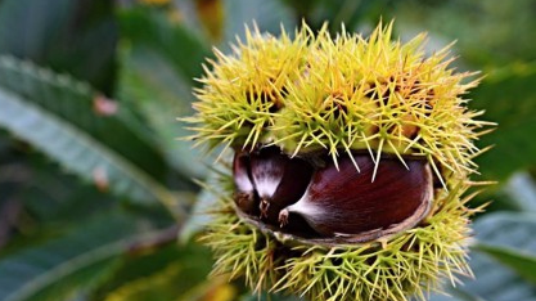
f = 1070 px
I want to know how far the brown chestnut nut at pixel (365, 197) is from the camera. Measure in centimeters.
20.9 centimeters

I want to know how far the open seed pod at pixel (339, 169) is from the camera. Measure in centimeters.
20.8 centimeters

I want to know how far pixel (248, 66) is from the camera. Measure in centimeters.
21.1 centimeters

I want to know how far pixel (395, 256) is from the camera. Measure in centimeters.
20.5 centimeters

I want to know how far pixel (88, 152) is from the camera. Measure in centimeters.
30.4 centimeters

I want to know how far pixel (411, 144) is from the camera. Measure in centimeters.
20.2 centimeters

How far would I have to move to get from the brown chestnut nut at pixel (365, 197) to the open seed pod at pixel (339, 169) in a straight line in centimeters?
0.8 centimeters

